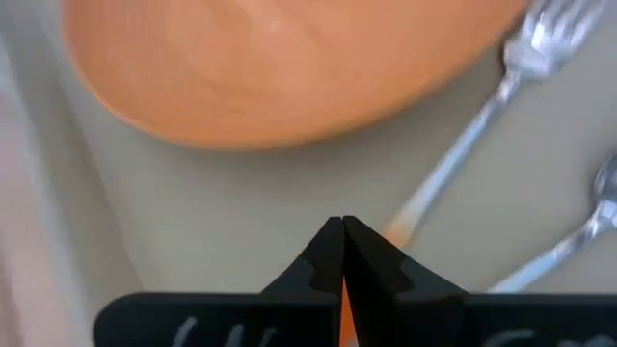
Input: farther from camera: pixel x=199, y=149 or the spoon at x=578, y=240?
Output: Pixel x=199, y=149, I'd say.
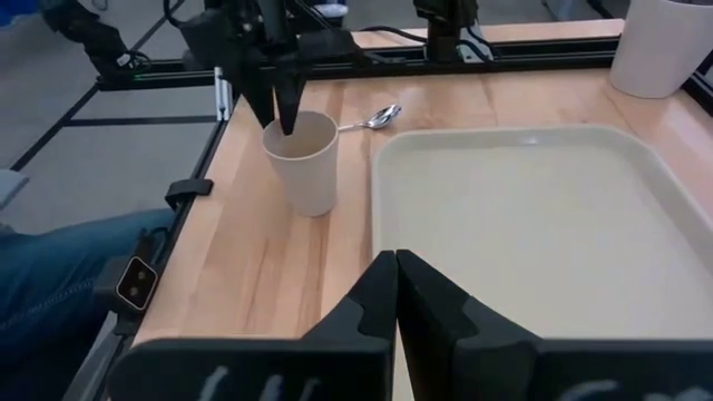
Input: farther from camera: the spoon at x=377, y=119 or pixel x=579, y=330?
Output: The spoon at x=377, y=119, I'd say.
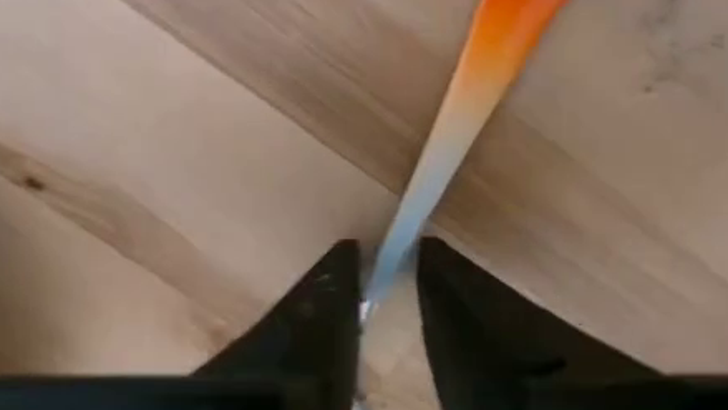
Input: farther from camera: pixel x=368, y=369 or pixel x=72, y=68?
Output: Pixel x=368, y=369, I'd say.
